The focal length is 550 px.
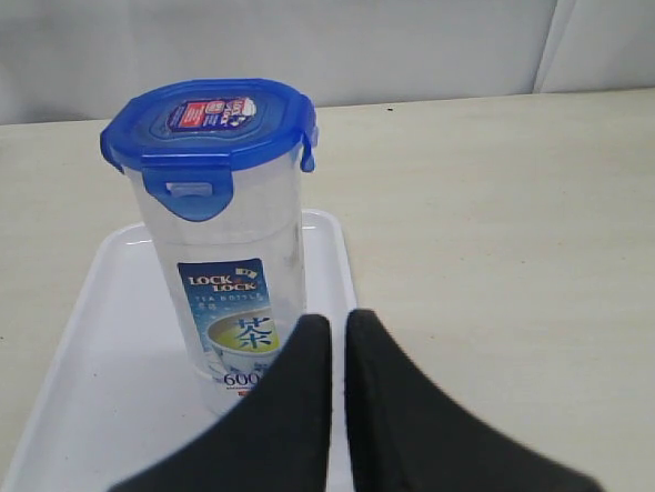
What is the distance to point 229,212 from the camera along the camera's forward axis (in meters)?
0.209

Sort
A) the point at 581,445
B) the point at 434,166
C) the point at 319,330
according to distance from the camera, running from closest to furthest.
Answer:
the point at 319,330, the point at 581,445, the point at 434,166

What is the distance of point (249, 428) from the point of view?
0.234 feet

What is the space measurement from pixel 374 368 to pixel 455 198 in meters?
0.430

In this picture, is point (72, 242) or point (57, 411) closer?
point (57, 411)

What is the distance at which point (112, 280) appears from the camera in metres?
0.418

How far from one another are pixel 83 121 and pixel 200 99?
1.661 ft

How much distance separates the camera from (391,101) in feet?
2.254

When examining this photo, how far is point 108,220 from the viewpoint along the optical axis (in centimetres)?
48.7

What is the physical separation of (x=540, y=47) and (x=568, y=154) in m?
0.163

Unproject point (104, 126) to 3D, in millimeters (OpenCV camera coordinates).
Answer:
(-270, -146, 657)

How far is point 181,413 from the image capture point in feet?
1.051

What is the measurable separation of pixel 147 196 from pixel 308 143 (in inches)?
2.58

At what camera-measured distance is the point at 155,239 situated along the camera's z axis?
0.226 m

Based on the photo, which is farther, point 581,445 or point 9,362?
point 9,362

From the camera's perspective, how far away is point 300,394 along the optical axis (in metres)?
0.081

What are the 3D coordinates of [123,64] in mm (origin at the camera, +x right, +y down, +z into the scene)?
(-239, -212, 633)

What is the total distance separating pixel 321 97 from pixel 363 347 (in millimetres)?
617

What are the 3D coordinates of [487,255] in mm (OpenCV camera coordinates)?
(125, 8, 431)

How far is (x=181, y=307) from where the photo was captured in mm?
253

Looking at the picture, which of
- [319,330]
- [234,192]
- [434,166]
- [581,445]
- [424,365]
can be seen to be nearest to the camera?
[319,330]

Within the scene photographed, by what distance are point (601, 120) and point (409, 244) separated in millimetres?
332
